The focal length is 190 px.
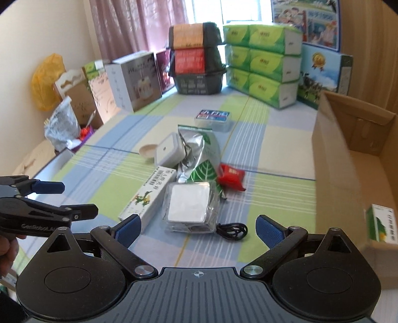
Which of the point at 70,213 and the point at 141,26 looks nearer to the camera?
the point at 70,213

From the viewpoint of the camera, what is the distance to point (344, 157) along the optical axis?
6.43 inches

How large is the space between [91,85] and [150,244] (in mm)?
1146

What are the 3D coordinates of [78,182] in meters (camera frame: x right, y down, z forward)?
(-0.280, 0.024, 0.368)

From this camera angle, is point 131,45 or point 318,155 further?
point 131,45

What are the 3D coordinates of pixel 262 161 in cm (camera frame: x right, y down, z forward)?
(12.6, -1.9, 35.1)

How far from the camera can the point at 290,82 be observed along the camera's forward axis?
0.443 metres

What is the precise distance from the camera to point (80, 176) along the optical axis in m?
0.383

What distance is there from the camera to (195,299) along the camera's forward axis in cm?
4.4

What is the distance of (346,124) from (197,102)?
1.447ft

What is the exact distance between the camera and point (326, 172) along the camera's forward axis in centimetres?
23.4

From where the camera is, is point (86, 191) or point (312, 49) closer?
point (86, 191)

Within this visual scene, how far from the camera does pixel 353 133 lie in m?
0.307

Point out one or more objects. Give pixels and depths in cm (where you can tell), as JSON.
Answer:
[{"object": "white square night light", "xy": [167, 151], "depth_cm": 34.3}, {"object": "blue-topped clear case", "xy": [213, 119]}, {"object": "open cardboard box", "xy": [352, 161]}, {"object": "silver foil bag", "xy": [196, 154], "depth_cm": 34.0}, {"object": "beige dish", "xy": [148, 150], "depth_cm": 39.2}, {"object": "red packet", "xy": [230, 178], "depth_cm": 29.8}]

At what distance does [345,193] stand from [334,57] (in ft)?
1.439

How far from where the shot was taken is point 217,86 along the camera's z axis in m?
0.591

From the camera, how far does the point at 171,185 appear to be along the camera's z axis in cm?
27.4

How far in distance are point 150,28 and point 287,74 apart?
4.568ft
